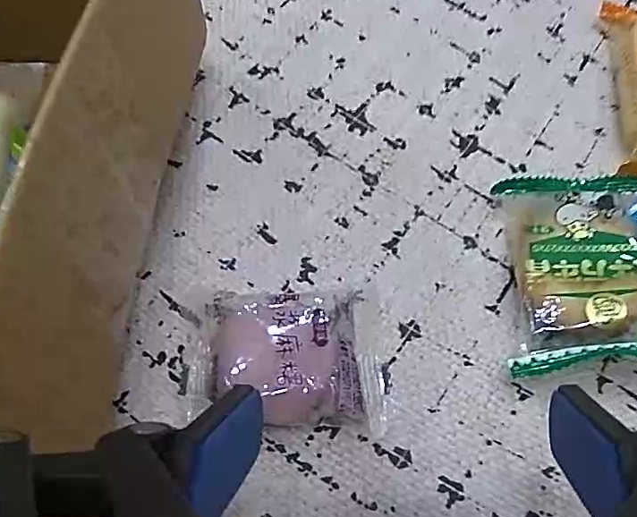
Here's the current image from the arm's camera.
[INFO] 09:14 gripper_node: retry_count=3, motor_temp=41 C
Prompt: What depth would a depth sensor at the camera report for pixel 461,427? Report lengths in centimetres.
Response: Around 20.0 cm

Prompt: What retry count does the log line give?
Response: The log line gives a retry count of 3.

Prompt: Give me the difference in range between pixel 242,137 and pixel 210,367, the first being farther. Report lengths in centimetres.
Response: Around 4.0 cm

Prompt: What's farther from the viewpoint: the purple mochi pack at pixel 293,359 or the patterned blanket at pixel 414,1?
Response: The patterned blanket

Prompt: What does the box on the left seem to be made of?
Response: It seems to be made of brown cardboard.

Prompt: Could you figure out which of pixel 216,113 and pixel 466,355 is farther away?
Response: Pixel 216,113

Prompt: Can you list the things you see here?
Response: I can see a brown box, a clear packet with something pinkish-purple inside, a green-edged snack packet, part of an orange-edged packet, a white cloth with dark marks, and the gripper's dark and blue fingers.

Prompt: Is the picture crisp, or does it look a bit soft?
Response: It looks a bit soft and grainy, though the main shapes are still easy to make out.

